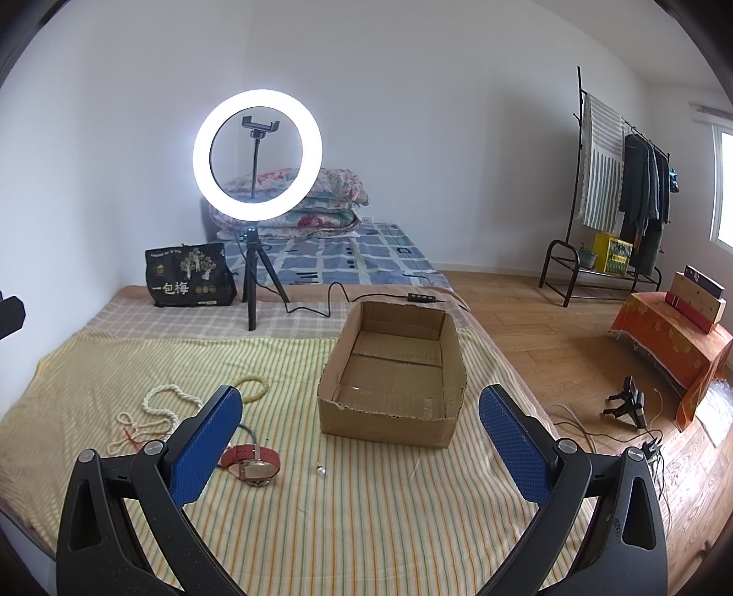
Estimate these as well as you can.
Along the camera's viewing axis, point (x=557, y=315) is 136.9 cm out.
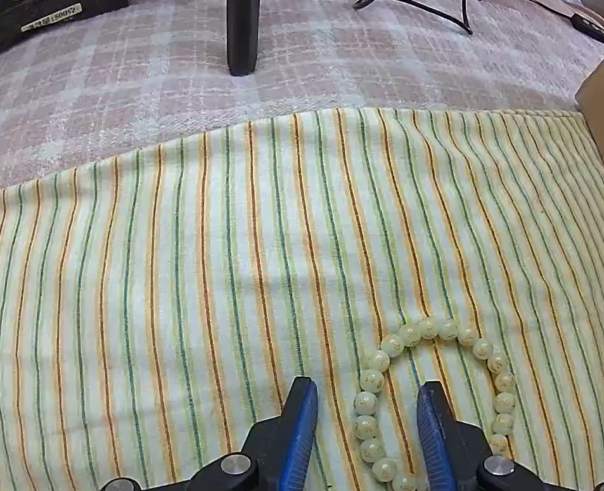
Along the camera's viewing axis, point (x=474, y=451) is 7.5 cm out.
